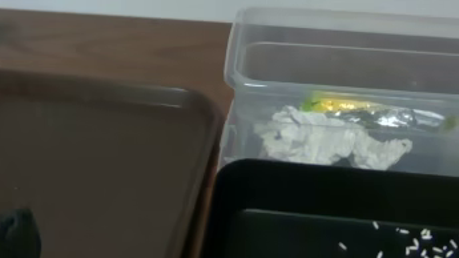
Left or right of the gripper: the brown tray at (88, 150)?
left
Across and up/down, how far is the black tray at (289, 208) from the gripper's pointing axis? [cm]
right by 3.3 centimeters; down by 14.3 centimeters
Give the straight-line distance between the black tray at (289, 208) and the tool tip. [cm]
23.2 centimeters
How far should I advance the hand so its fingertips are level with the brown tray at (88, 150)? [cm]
23.7 centimeters
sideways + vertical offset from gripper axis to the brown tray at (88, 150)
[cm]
left by 13.2 centimeters; down by 13.2 centimeters
